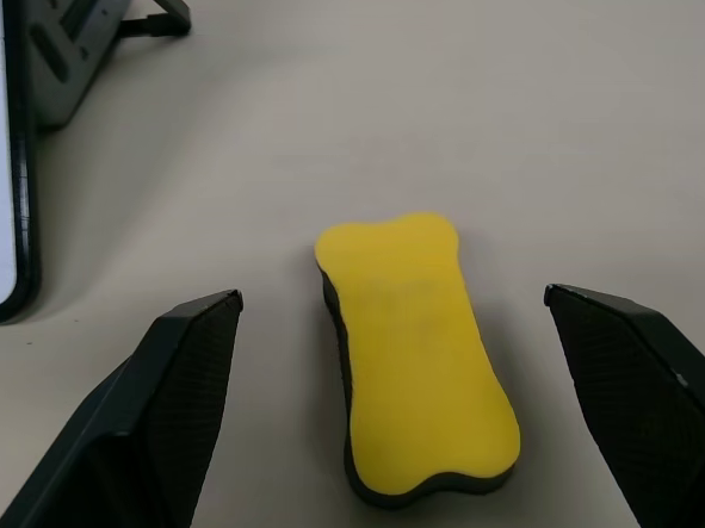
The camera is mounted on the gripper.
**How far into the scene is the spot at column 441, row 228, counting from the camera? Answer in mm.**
136 mm.

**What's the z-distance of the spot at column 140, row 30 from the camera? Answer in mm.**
I'd estimate 214 mm.

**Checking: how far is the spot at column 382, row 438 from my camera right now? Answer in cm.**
About 10.0 cm from the camera.

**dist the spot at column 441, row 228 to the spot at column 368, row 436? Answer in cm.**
Around 6.3 cm.

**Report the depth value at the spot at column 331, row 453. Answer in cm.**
Estimated at 11.4 cm.

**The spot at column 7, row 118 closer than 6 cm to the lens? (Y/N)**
N

